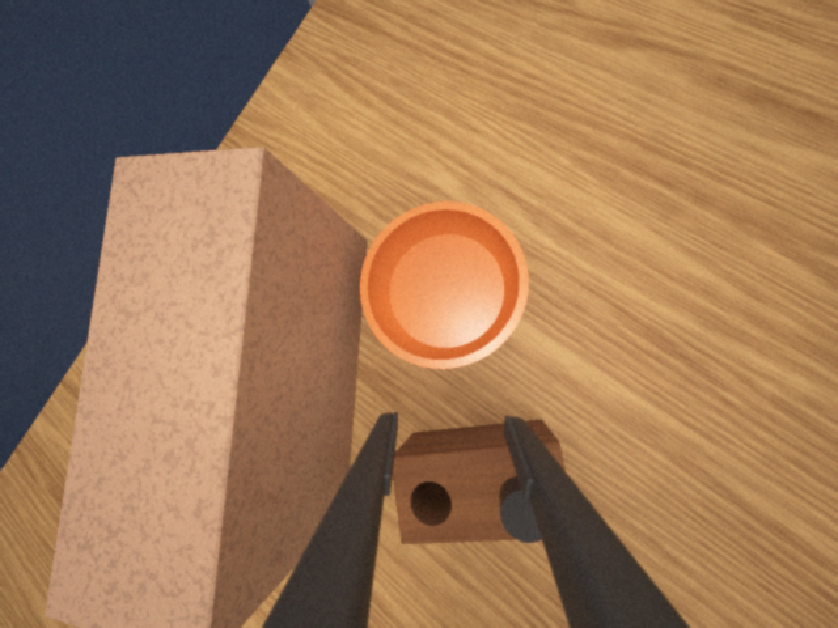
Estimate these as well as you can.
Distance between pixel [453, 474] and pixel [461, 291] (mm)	96
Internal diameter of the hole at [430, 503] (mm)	18
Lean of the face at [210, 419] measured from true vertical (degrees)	90
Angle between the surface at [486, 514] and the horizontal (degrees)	0
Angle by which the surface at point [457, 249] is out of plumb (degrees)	90
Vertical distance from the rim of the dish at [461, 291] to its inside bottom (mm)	20
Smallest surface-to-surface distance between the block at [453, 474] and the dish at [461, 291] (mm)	35
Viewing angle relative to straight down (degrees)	13
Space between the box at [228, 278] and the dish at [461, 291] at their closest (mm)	8
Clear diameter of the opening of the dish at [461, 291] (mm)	80
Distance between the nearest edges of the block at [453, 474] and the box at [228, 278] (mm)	37
